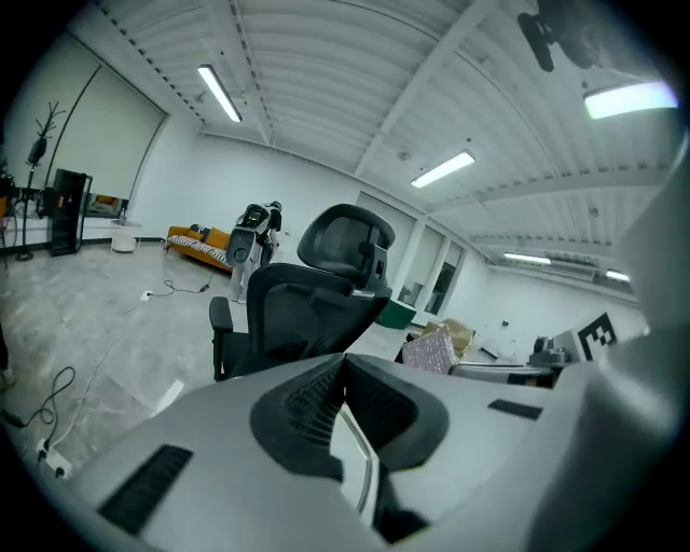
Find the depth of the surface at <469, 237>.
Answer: 3.69 m
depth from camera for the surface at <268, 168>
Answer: 2.88 m
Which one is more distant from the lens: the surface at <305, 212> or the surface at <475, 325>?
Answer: The surface at <475, 325>
